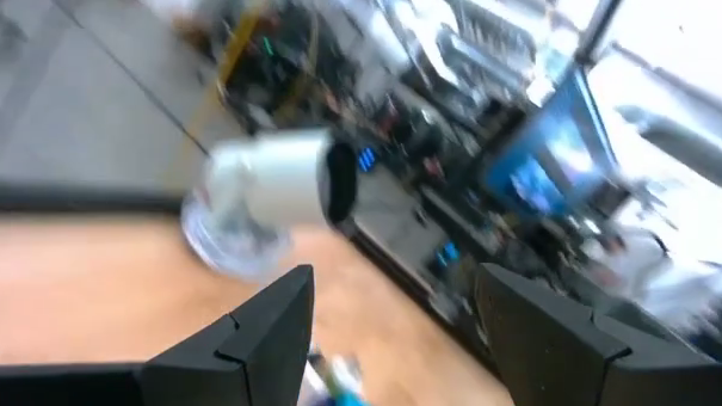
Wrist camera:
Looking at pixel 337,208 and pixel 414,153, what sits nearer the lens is pixel 337,208.
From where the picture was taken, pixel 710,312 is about 3.80 metres away.
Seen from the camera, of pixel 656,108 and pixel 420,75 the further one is pixel 420,75.
